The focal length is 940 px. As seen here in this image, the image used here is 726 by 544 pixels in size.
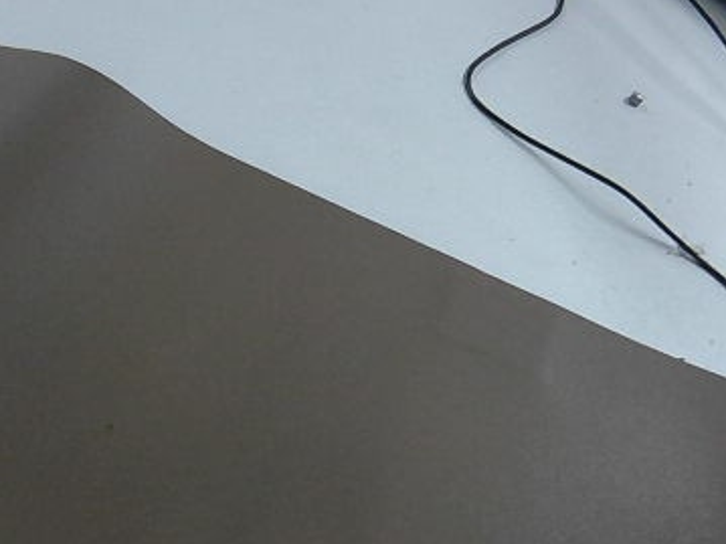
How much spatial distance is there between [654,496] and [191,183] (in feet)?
0.59

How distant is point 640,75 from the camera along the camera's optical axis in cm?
52.6

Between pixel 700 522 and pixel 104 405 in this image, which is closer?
pixel 104 405

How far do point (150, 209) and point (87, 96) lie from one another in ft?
0.17

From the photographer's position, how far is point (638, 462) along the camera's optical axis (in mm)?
301

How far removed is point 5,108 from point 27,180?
0.03 metres

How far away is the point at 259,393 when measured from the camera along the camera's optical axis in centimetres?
27.7

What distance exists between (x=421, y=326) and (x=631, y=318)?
95 mm

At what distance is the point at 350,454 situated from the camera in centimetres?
27.4

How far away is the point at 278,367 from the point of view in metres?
0.28

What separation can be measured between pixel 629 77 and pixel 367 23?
15.5 centimetres

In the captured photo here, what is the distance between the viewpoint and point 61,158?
0.31m

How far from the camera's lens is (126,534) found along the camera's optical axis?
24.2 centimetres

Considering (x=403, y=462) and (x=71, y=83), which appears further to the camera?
(x=71, y=83)

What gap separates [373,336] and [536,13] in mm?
300

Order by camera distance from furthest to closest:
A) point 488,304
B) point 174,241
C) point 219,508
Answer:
point 488,304 → point 174,241 → point 219,508

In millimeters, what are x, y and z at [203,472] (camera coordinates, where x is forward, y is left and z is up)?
(258, 44, -55)

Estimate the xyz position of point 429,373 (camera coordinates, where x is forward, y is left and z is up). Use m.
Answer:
(0.299, -0.021, -0.032)

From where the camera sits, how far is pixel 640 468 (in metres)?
0.30

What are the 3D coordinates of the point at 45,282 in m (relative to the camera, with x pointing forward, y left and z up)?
(0.278, 0.094, -0.003)

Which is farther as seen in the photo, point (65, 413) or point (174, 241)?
point (174, 241)

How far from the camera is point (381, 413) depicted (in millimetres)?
285

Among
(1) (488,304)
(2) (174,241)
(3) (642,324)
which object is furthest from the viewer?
(3) (642,324)
